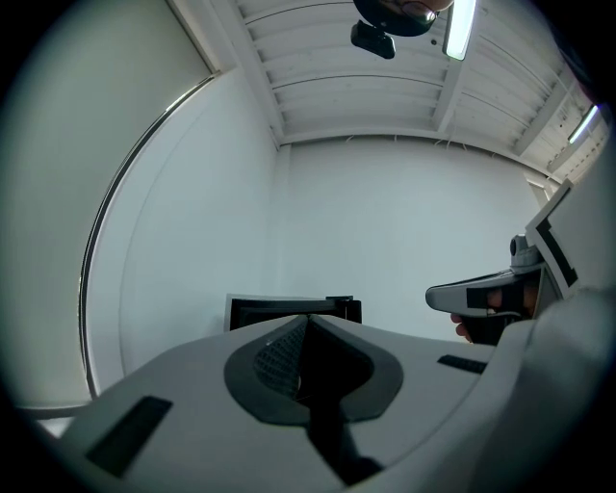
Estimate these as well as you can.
Prompt: In this picture, how far from the camera is the spot at [261, 168] in inches? Digits only.
Response: 50.2

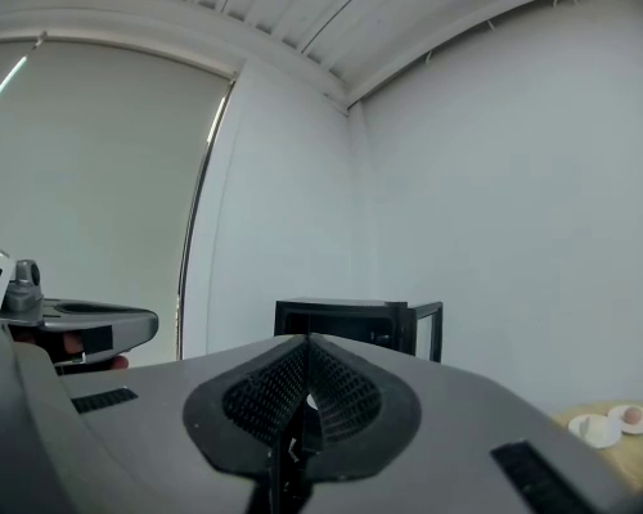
Prompt: In this picture, how far from the camera is the spot at [454, 179] in inches? Digits only.
Response: 39.3

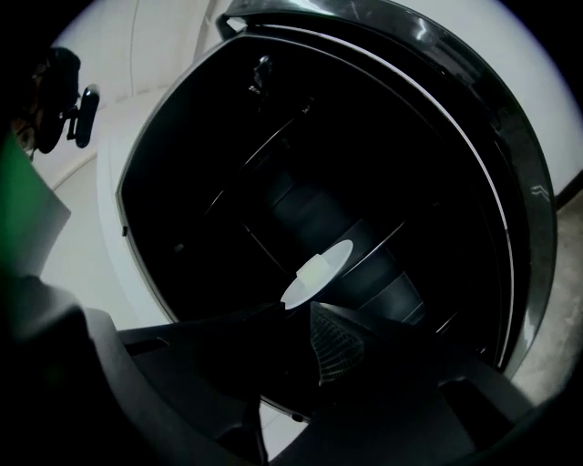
Prompt: In this picture, how far from the camera is the spot at [363, 225] in inches? Digits only.
Response: 14.9

